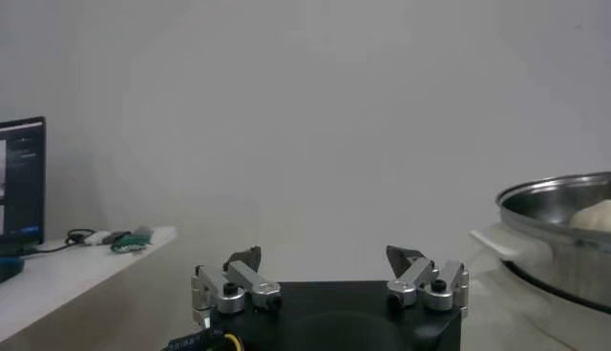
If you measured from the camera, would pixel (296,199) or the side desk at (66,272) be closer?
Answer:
The side desk at (66,272)
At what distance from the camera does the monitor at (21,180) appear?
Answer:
60.9 cm
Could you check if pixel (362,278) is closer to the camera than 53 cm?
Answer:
Nope
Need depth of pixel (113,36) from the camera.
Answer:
68.0 cm
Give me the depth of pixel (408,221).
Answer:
65.3 cm
